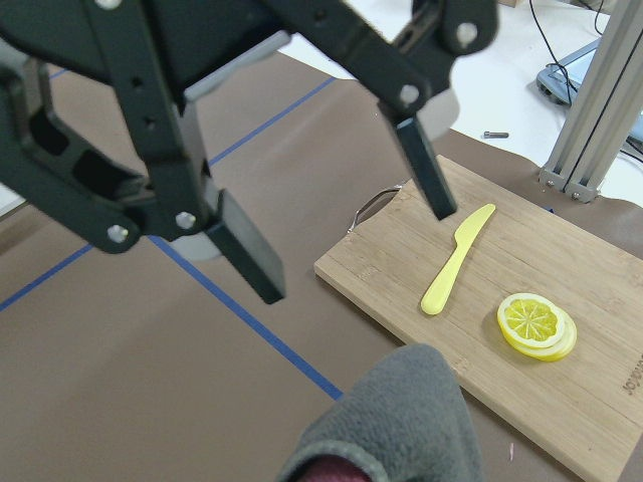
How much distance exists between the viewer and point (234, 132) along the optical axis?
2.289 ft

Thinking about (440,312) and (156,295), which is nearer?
(440,312)

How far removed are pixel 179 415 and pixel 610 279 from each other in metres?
0.453

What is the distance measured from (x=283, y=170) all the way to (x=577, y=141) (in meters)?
0.360

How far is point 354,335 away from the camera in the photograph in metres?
0.475

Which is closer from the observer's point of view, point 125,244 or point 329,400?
point 125,244

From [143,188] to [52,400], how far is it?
412 mm

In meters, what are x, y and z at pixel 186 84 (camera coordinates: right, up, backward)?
(-0.036, 0.041, -0.122)

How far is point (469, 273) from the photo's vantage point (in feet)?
1.627

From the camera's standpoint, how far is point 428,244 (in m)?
0.523

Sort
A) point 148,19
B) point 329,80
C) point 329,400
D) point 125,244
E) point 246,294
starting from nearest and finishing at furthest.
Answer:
1. point 148,19
2. point 125,244
3. point 329,400
4. point 246,294
5. point 329,80

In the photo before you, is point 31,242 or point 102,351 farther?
point 31,242

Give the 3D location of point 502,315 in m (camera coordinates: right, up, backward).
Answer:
(0.171, -0.073, -0.441)

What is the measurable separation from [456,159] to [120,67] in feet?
1.873

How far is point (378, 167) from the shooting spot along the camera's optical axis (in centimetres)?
63.0

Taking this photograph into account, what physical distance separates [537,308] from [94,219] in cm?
41.7

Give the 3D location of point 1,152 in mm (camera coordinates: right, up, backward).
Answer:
(-86, 23, -124)

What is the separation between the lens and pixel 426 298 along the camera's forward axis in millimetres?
474

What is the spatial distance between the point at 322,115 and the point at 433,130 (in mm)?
589

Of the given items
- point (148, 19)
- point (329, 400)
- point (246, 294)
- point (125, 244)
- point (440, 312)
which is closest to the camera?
point (148, 19)

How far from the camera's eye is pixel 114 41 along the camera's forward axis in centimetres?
10.9

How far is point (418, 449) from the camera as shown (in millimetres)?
182

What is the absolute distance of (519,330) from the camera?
431mm
